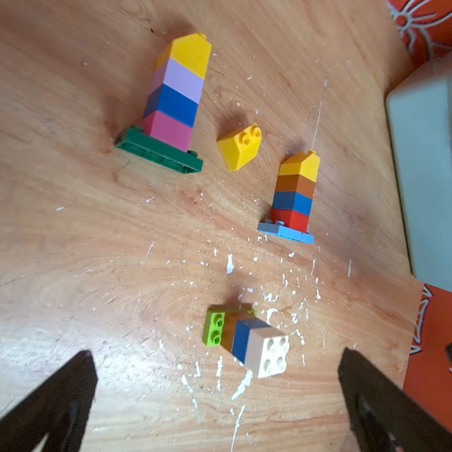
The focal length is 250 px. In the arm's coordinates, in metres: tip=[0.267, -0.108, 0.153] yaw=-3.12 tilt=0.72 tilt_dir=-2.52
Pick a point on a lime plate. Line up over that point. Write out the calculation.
Lime plate: at (214, 329)
Going straight down, the gripper lands at: (116, 273)
Error right in the image ≈ 0.091 m
Error up in the image ≈ -0.067 m
Image right, in the arm's axes = (cos(yaw), sin(yaw)) = (cos(-3.12), sin(-3.12)) = (-1.000, -0.022)
Image up, in the arm's axes = (-sin(yaw), cos(yaw)) = (0.022, -1.000)
Move = error right × image right + error up × image up = 0.091 × (-1.000, -0.022) + (-0.067) × (0.022, -1.000) = (-0.092, 0.065) m
Goal = tip + move = (0.267, -0.108) + (-0.092, 0.065) = (0.175, -0.043) m
Length of the move = √((-0.092)² + 0.065²) = 0.113 m
Lined up before the move (within 0.02 m)? 0.113 ≥ 0.02, so no
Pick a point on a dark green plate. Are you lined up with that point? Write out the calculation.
Dark green plate: at (157, 153)
Going straight down, the gripper lands at: (116, 273)
Error right in the image ≈ 0.024 m
Error up in the image ≈ 0.089 m
Image right, in the arm's axes = (cos(yaw), sin(yaw)) = (cos(-3.12), sin(-3.12)) = (-1.000, -0.022)
Image up, in the arm's axes = (-sin(yaw), cos(yaw)) = (0.022, -1.000)
Move = error right × image right + error up × image up = 0.024 × (-1.000, -0.022) + 0.089 × (0.022, -1.000) = (-0.022, -0.090) m
Goal = tip + move = (0.267, -0.108) + (-0.022, -0.090) = (0.245, -0.198) m
Length of the move = √((-0.022)² + (-0.090)²) = 0.093 m
Lined up (within 0.02 m)? 0.093 ≥ 0.02, so no
